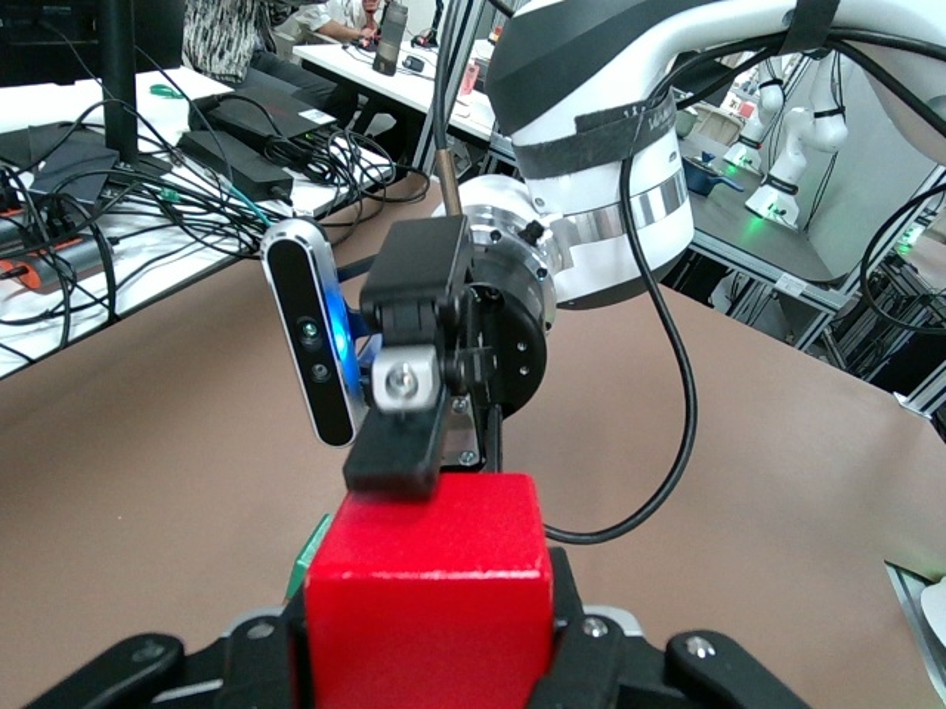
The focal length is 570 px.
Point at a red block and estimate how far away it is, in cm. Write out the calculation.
Pixel: (429, 594)
Opposite edges: (305, 591), (552, 591)
Apparent span = 552 - 305 = 247 px
Physical span ≈ 4.6 cm
Distance from the camera = focal length · physical span / apparent span = 570 · 4.6 / 247 = 10.6 cm
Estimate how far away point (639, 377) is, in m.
0.934
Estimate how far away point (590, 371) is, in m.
0.891
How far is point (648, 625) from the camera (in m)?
0.541
